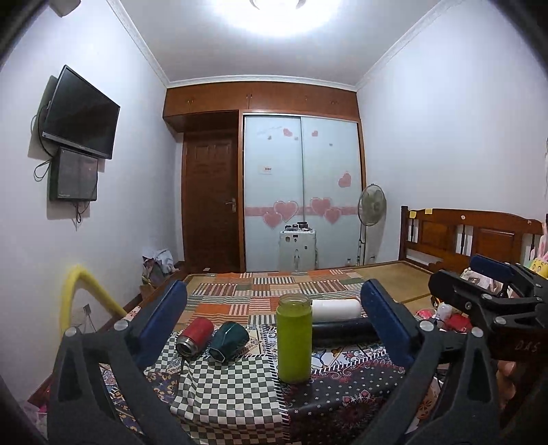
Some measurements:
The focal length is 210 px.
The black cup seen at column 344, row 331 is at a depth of 0.416 meters.
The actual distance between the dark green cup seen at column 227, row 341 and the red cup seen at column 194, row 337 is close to 0.080 meters.
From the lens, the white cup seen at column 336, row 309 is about 0.485 meters away.
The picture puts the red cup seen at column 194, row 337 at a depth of 0.393 meters.
